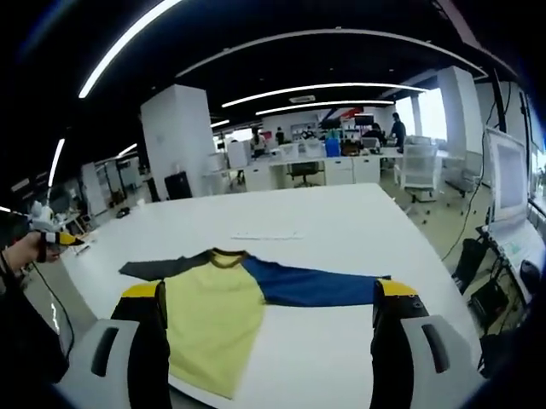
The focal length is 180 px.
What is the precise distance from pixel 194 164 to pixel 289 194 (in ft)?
8.216

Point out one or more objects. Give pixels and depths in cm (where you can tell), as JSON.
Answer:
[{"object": "white pillar", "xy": [175, 136], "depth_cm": 271.4}, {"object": "blue sleeve", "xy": [316, 288], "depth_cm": 39.5}, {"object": "table", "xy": [342, 213], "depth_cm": 74.9}, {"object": "monitor", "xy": [503, 183]}]

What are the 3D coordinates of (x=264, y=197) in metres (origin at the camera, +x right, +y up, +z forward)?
(-0.035, 0.048, 1.137)

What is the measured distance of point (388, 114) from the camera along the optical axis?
5.178 meters

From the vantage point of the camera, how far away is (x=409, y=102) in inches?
155.72

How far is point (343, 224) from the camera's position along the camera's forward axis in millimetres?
658

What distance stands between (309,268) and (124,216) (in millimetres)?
1816

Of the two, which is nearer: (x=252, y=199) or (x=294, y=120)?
(x=252, y=199)

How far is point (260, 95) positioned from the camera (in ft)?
15.239

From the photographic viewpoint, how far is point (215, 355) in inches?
9.83

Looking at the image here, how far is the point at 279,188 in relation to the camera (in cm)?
304.1

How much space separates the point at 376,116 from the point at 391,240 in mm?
7076

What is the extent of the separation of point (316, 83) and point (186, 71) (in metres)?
3.489

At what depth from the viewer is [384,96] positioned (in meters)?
4.885

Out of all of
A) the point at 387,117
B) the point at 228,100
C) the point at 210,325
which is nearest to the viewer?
the point at 210,325

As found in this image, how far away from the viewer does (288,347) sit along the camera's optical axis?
0.263 m

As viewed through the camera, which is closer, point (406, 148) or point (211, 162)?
point (406, 148)

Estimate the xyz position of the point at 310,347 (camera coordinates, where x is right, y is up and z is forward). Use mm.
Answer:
(76, -266, 254)
